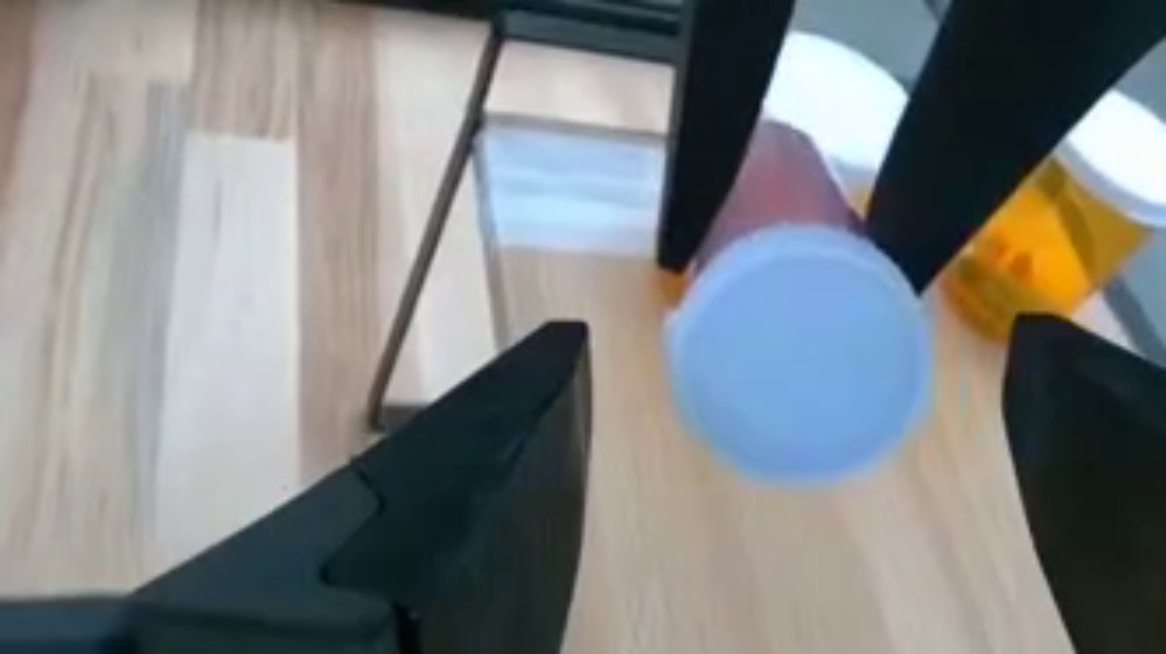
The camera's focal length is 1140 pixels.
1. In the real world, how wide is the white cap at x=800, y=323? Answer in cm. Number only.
2.7
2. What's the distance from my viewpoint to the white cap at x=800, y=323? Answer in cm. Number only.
11.5
